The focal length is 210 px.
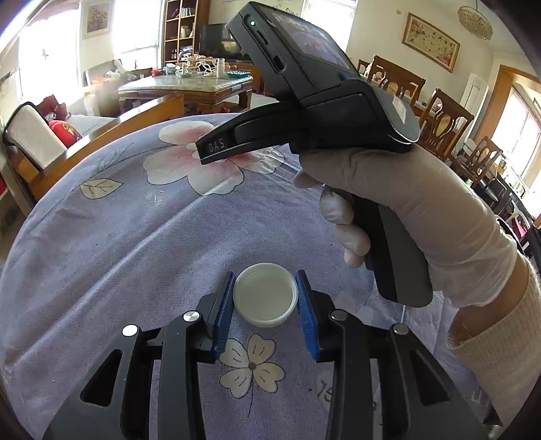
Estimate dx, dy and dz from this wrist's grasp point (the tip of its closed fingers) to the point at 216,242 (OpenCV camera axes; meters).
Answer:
(-0.035, -0.024, 0.015)

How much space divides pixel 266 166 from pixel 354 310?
0.162 m

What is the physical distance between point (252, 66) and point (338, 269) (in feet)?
10.986

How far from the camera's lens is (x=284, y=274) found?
0.123 meters

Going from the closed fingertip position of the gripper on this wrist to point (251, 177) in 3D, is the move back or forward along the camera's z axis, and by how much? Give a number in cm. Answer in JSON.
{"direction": "forward", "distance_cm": 6.7}

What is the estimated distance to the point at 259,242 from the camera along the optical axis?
0.150 metres

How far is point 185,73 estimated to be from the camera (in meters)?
1.713

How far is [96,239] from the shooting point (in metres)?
0.125

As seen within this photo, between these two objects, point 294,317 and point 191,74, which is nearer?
point 294,317

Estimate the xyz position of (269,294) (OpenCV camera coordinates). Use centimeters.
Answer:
(0.2, 3.9, 11.7)

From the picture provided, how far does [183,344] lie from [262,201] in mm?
135

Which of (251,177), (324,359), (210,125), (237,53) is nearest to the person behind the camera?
(324,359)

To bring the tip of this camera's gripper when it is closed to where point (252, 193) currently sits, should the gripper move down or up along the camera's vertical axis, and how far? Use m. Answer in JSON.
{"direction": "up", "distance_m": 0.064}

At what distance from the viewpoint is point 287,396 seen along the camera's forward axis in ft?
0.277

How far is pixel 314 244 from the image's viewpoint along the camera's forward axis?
155 mm

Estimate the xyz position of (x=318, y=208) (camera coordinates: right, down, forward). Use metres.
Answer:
(0.047, -0.016, 0.182)

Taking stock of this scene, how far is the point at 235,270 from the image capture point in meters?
0.133

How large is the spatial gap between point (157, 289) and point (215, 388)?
0.228 ft

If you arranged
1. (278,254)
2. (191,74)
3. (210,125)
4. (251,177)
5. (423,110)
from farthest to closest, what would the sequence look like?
(191,74) > (423,110) > (210,125) > (251,177) > (278,254)

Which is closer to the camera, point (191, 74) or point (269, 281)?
point (269, 281)

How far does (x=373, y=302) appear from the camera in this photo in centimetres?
12.7

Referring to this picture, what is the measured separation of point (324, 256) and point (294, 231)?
1.19 inches

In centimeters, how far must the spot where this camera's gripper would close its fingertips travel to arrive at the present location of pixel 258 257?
1.8

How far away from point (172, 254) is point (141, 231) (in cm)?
3.5

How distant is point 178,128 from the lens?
24.4 centimetres

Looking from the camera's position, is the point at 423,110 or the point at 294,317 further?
the point at 423,110

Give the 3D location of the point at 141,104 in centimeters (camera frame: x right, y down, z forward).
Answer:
(-136.2, -133.7, 169.6)
